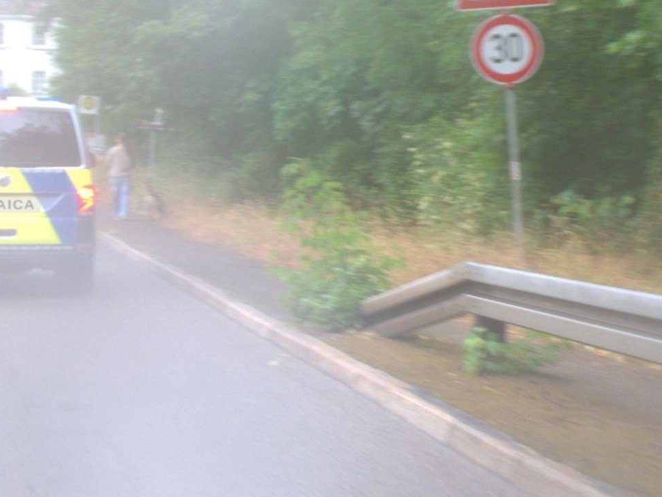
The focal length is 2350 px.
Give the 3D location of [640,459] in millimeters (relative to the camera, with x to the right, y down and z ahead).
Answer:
(1362, 923, 10377)

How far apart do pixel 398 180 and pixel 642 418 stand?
739 inches

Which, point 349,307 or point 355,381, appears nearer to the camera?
point 355,381

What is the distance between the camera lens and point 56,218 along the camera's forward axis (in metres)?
22.2

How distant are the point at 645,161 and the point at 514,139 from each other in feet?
4.11

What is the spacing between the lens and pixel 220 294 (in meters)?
22.9

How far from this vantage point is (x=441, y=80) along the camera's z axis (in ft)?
93.7

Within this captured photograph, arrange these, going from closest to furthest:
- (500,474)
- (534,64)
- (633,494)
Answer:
(633,494), (500,474), (534,64)

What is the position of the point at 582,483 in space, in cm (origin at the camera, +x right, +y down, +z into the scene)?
(104, 97, 975)

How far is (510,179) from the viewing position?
23757mm

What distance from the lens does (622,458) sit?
10278mm

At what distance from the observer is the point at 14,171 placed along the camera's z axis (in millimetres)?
22416

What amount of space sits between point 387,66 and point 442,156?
3.95 metres

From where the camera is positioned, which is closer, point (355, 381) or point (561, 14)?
point (355, 381)

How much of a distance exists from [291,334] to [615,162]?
6.06 metres

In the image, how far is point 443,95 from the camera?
93.9ft

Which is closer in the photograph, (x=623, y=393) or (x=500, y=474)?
(x=500, y=474)

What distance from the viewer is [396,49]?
2853 cm

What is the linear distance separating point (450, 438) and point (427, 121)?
56.4 feet

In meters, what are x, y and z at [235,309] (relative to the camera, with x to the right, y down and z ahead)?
(-0.87, 0.56, 21.42)

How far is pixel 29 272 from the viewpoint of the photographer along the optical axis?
22.4m

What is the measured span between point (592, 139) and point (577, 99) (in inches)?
36.8

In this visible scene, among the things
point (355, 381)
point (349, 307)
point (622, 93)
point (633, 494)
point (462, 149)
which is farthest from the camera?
point (462, 149)
